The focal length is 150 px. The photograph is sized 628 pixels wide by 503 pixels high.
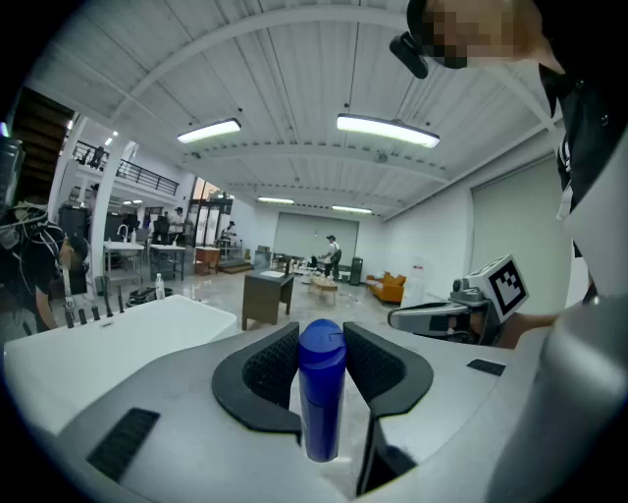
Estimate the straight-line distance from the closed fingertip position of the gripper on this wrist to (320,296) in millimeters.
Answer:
3793

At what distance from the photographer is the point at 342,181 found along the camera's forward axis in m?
3.451

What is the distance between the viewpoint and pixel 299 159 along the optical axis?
270.0 cm

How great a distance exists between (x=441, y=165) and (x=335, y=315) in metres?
3.323

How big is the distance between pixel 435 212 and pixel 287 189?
394.8 cm

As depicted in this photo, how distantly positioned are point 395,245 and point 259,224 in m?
4.787

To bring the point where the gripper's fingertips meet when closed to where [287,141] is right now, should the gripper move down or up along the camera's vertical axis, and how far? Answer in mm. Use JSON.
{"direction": "up", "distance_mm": 1898}

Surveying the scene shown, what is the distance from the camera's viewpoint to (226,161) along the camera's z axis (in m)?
2.803

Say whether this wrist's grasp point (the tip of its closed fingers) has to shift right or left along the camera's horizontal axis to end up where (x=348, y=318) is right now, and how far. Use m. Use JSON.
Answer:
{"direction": "right", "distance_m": 0.554}

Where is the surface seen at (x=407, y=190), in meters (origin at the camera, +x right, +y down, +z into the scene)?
(2.232, -1.543, 3.243)

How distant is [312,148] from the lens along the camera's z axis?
2167 millimetres

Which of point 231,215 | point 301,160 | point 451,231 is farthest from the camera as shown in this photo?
point 231,215

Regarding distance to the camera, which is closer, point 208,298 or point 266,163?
point 208,298

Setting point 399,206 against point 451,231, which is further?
point 399,206

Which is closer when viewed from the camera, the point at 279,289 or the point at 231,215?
the point at 279,289

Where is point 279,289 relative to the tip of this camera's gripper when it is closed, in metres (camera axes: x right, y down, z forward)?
(-0.461, 0.383, 1.560)

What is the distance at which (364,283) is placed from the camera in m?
5.588

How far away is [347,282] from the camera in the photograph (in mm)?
5686

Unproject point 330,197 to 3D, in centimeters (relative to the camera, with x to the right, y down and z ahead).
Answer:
(34.8, -156.7, 417.6)

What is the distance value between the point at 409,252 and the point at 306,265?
3297 mm

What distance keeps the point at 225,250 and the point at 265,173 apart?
332.5 centimetres

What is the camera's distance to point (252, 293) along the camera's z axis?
1680 millimetres

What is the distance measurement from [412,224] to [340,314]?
3.059 m

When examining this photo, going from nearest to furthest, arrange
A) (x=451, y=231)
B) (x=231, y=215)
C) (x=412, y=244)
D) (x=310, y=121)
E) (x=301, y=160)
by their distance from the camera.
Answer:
(x=310, y=121)
(x=451, y=231)
(x=301, y=160)
(x=412, y=244)
(x=231, y=215)

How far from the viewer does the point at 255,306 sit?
1679 millimetres

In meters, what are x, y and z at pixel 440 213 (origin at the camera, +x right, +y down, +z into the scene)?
(2.541, -0.797, 2.554)

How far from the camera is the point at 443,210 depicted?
2.461 meters
